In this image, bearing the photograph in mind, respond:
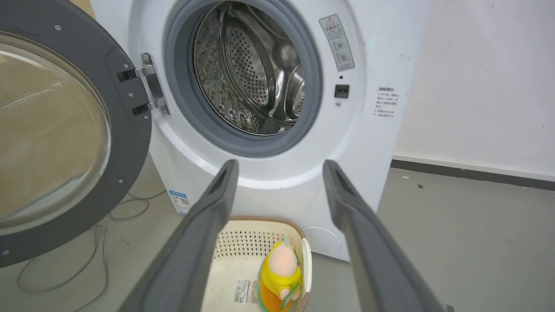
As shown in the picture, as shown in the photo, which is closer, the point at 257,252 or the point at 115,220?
the point at 257,252

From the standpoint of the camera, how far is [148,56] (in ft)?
1.467

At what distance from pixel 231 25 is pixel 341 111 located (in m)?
0.552

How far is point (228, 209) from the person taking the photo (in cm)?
9.0

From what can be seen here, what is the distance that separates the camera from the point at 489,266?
0.545 meters

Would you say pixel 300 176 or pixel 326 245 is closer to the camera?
pixel 300 176

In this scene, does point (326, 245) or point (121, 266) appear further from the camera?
point (121, 266)

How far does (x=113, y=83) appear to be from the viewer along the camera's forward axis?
0.404m

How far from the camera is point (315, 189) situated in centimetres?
46.4

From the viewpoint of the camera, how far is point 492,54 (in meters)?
0.611

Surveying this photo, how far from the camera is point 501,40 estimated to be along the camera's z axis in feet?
1.922

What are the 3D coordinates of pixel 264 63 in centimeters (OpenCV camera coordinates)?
(-4.1, -32.0, 74.8)

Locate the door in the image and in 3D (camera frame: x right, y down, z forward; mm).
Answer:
(126,130), at (-318, -51, 446)

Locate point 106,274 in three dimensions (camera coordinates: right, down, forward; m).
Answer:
(-0.500, 0.355, 0.603)

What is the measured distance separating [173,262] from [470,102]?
0.963 meters

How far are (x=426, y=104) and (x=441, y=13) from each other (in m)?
0.283

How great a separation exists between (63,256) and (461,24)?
1.448m

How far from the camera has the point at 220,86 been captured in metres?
0.738
